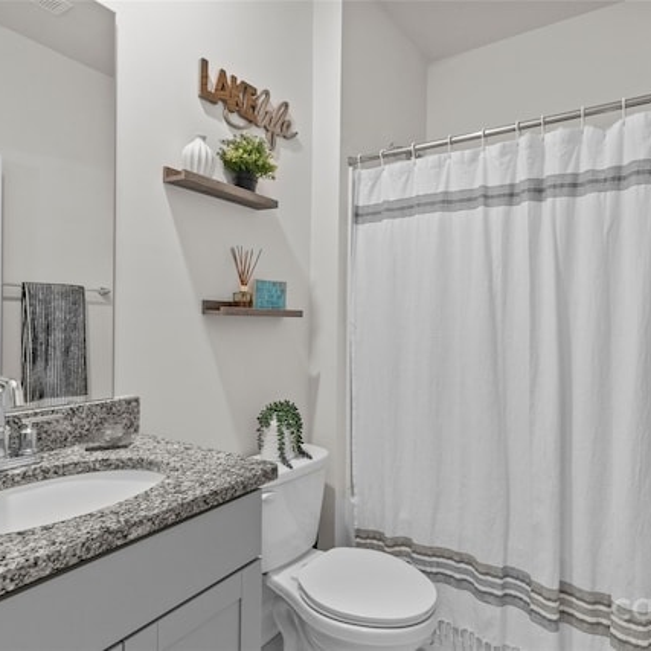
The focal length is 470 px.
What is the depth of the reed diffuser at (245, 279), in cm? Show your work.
Opposite edges: (247, 247), (237, 304)
True size ≈ 20.7 cm
Apparent size = √((247 − 237)² + (304 − 247)²) = 58 px
Depth = focal length × true size ÷ apparent size = 470 × 20.7 ÷ 58 = 167.7 cm
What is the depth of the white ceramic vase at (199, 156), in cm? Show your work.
Opposite edges: (200, 135), (200, 175)
True size ≈ 12.4 cm
Apparent size = 175 − 135 = 40 px
Depth = focal length × true size ÷ apparent size = 470 × 12.4 ÷ 40 = 145.7 cm
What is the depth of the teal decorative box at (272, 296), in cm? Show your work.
Opposite edges: (253, 294), (287, 294)
True size ≈ 12.5 cm
Apparent size = 287 − 253 = 34 px
Depth = focal length × true size ÷ apparent size = 470 × 12.5 ÷ 34 = 172.8 cm
